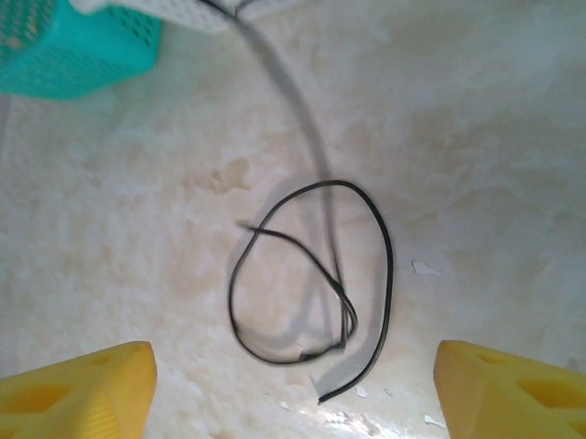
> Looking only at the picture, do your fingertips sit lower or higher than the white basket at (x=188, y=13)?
Lower.
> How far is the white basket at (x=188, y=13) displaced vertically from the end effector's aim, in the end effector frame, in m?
Up: 0.098 m.
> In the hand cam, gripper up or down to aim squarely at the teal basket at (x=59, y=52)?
Up.
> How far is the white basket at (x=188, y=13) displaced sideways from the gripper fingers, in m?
Left: 0.078 m.
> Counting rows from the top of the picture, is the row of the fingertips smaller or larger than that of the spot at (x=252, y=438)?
Smaller.
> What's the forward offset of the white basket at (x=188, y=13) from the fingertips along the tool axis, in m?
0.239 m.
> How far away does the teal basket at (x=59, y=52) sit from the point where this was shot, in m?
0.287 m.
